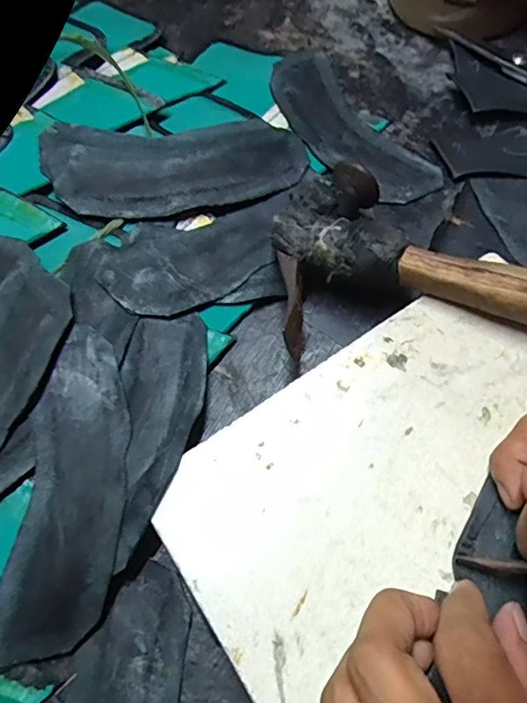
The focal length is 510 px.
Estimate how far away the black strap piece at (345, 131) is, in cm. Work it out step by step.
Edge pixels: (277, 62), (417, 199)
Physical size ≈ 13.2 cm
Size in pixels = sqrt((417 - 277)^2 + (199 - 62)^2) = 196 px
Depth = focal length * physical size / size in pixels = 510 * 13.2 / 196 = 34.3 cm
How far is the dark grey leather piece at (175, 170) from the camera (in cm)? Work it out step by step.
Edge pixels: (39, 167), (309, 162)
Physical size ≈ 16.5 cm
Size in pixels = sqrt((309 - 39)^2 + (167 - 162)^2) = 270 px
Depth = focal length * physical size / size in pixels = 510 * 16.5 / 270 = 31.2 cm
